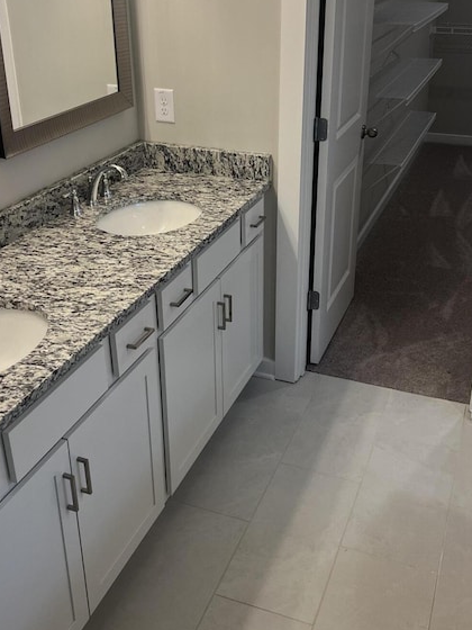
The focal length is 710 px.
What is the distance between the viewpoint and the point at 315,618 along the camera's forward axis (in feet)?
6.70

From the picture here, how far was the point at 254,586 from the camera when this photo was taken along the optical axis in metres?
2.14

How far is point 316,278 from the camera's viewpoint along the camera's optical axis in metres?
2.90

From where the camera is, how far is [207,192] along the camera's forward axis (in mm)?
2492

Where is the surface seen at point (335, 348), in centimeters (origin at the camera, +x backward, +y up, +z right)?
(-322, -15, 45)

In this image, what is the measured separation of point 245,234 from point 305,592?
3.75ft

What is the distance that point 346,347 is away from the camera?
3.23 meters

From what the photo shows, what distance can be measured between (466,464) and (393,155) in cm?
214

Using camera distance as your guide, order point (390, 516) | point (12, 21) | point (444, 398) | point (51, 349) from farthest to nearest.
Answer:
1. point (444, 398)
2. point (390, 516)
3. point (12, 21)
4. point (51, 349)

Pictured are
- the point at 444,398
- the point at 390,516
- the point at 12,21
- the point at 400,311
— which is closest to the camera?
the point at 12,21

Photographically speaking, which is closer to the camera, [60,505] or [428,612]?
[60,505]

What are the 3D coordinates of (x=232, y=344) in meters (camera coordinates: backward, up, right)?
(-2.57, -0.10, -0.01)

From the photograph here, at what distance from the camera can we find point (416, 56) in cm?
515

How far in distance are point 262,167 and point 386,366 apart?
108 centimetres

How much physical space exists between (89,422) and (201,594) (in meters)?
0.73

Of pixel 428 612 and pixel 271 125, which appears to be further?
pixel 271 125

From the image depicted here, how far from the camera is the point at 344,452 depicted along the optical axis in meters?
2.62

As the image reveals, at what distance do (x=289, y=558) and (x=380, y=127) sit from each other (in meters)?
2.71

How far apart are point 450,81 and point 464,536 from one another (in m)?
4.77

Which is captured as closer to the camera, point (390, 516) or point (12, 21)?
point (12, 21)

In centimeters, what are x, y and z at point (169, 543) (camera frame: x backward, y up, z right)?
(-228, -70, -21)

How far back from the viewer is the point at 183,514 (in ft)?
7.80

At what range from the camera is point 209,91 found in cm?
253
